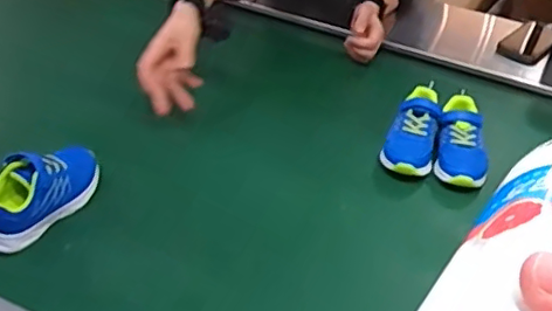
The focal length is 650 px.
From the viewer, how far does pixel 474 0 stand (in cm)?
223.2

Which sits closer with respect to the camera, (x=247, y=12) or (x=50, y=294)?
(x=50, y=294)

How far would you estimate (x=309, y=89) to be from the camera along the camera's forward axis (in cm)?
125.9

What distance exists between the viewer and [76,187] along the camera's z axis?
2.709 feet

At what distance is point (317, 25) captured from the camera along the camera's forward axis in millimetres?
1255

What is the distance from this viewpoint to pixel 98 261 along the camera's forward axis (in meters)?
0.746

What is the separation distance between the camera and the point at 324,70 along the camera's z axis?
49.23 inches

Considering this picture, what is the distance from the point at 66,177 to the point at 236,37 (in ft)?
1.704

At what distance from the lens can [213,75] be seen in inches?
48.22

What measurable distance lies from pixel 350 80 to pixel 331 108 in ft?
0.230

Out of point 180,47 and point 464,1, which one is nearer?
point 180,47

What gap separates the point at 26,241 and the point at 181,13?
37.8 cm

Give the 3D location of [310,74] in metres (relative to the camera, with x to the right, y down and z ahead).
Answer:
(0.067, -0.158, 1.253)

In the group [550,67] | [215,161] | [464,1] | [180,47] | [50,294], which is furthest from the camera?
[464,1]

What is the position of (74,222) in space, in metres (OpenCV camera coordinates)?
(-0.247, 0.082, 0.813)

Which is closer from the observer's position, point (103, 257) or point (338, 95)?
point (103, 257)

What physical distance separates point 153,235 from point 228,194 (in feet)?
0.368

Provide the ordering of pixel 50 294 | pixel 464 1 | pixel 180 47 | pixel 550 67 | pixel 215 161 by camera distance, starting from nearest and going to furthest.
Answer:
pixel 50 294 < pixel 215 161 < pixel 180 47 < pixel 550 67 < pixel 464 1

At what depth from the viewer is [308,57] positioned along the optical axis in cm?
125.8

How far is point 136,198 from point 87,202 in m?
0.092

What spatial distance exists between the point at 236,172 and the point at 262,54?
1.456ft

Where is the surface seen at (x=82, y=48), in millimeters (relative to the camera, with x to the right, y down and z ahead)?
(-477, -265, 1624)

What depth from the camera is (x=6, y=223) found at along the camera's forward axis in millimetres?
747
